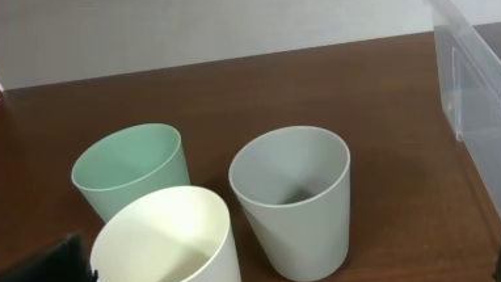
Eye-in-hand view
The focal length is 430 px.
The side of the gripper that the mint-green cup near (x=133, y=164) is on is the left.
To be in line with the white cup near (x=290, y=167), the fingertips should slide five millimetres to the left.
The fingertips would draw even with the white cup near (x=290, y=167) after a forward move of one hundred eighty-eight millimetres.
